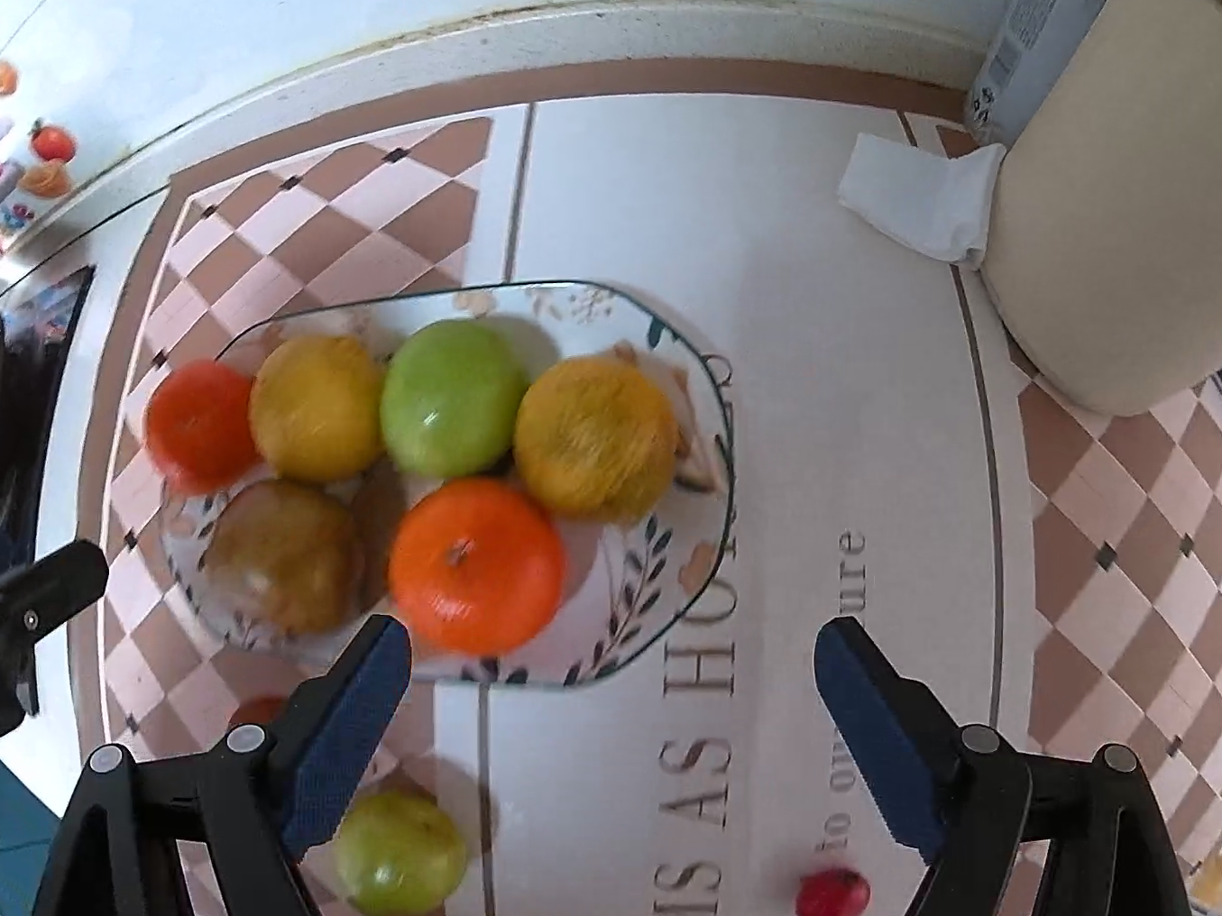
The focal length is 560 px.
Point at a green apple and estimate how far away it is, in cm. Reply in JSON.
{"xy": [452, 397], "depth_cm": 18.1}
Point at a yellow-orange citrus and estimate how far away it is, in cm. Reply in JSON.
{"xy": [598, 434], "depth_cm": 16.7}
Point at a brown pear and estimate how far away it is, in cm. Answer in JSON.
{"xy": [284, 557], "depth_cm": 16.5}
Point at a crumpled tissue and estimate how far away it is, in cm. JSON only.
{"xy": [923, 204], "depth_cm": 22.7}
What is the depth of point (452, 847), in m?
0.173
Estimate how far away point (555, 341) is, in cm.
22.7
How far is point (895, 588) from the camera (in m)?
0.205
